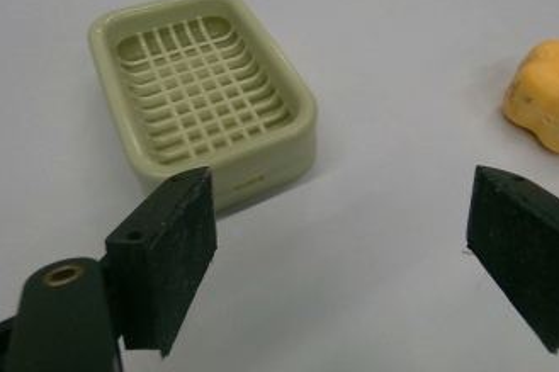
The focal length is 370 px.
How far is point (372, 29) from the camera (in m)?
0.253
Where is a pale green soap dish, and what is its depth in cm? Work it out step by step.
Location: (213, 106)
Edges: (118, 127), (289, 66)
Apparent size = sqrt((289 - 118)^2 + (127 - 66)^2) = 182 px
Physical size ≈ 8.2 cm
Distance from the camera = focal length * physical size / apparent size = 370 * 8.2 / 182 = 16.7 cm
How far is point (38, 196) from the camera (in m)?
0.169
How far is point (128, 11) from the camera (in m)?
0.198
